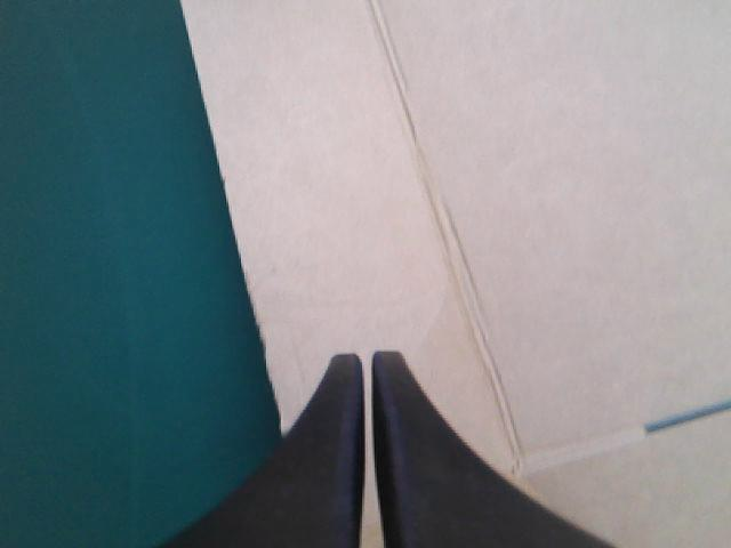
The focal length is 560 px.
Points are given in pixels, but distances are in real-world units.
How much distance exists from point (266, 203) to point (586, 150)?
0.166m

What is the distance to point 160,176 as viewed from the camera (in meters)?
0.323

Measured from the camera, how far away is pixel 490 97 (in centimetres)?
29.3

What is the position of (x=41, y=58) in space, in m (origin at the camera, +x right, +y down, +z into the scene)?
(-0.198, -0.117, 0.355)

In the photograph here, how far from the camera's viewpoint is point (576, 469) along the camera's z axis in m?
0.254

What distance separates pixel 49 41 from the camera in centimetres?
35.6

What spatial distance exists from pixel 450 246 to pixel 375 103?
0.290ft

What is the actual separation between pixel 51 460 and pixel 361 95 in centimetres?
25.7

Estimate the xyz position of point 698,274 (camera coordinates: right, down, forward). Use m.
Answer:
(0.153, 0.013, 0.259)

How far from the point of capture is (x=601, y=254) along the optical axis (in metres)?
0.268

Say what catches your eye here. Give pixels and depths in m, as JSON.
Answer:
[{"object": "teal-green cover", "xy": [103, 285], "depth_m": 0.318}]

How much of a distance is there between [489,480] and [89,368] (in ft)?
0.956

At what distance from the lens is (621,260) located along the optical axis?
266mm

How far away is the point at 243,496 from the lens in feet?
0.228

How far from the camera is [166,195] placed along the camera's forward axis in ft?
1.051
